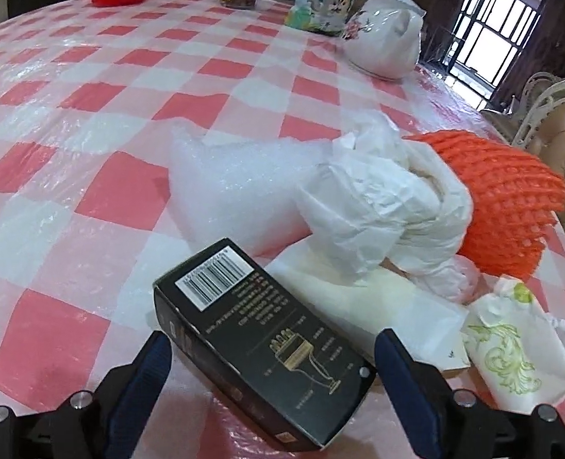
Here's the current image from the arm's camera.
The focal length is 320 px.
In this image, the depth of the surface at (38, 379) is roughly 0.102 m.
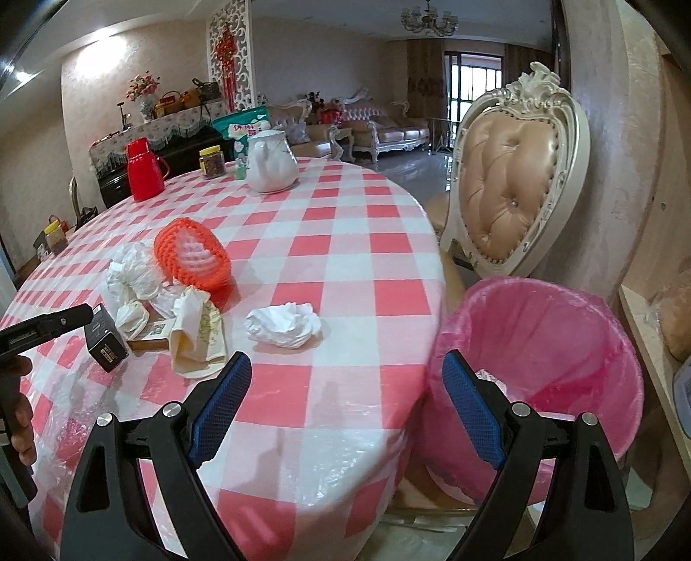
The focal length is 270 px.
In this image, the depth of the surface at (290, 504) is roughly 0.125 m.
